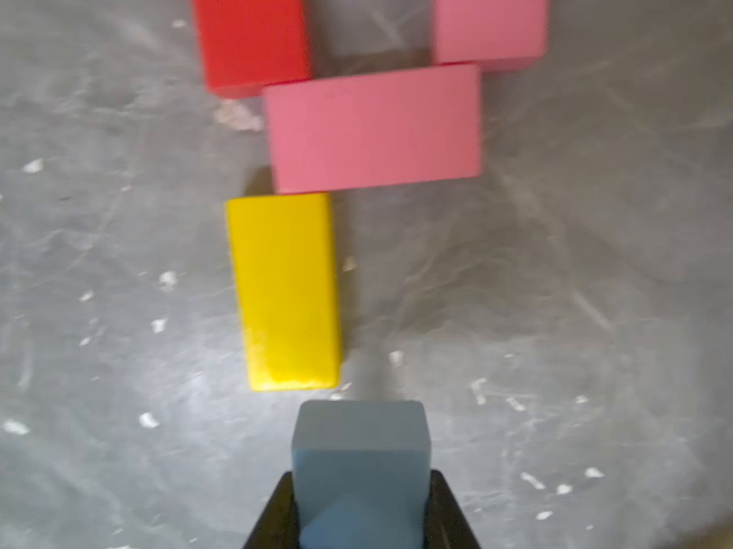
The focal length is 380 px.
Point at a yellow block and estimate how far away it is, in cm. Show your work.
Position in the image: (285, 291)
Endpoints: (277, 195), (293, 389)
Size in the image = sqrt((293 - 277)^2 + (389 - 195)^2) = 195 px
Actual size ≈ 6.0 cm
Depth = focal length * actual size / size in the image = 380 * 6.0 / 195 = 11.7 cm
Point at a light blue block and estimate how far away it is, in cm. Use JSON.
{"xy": [361, 438], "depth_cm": 7.9}
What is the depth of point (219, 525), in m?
0.162
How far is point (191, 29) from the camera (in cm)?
12.0
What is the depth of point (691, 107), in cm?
12.1
